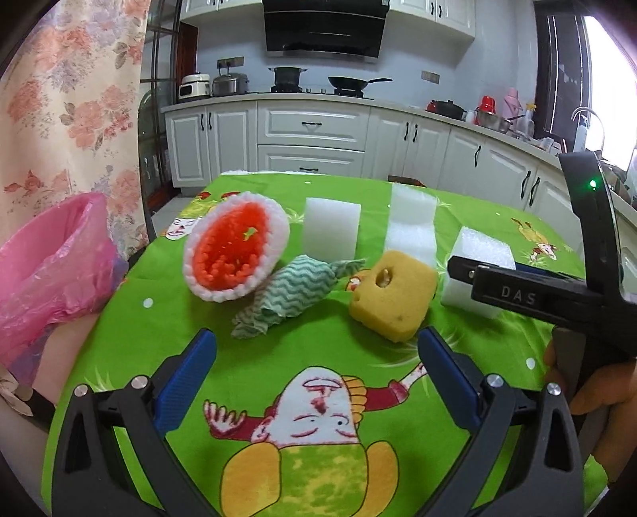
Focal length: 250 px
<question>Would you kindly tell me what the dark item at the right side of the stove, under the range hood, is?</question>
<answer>It is a frying pan.</answer>
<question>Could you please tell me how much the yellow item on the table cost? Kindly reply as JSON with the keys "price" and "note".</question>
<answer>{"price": null, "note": "The price can't be told from the photo."}</answer>
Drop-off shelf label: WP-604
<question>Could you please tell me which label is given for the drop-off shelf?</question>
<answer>It is WP-604.</answer>
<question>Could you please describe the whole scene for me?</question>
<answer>A table with a bright green, cartoon-printed cover stands in a kitchen, holding white foam-like blocks, a yellow sponge, a crumpled zigzag cloth and a white-edged oval item with a red-orange middle. Behind it are white cabinets and a counter with cookware, and a floral curtain hangs on the left. Black gripper jaws with blue pads reach in from the bottom, and a hand holds a black device on the right.</answer>
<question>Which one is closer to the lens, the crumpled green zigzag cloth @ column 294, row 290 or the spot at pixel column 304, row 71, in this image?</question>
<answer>The crumpled green zigzag cloth @ column 294, row 290</answer>
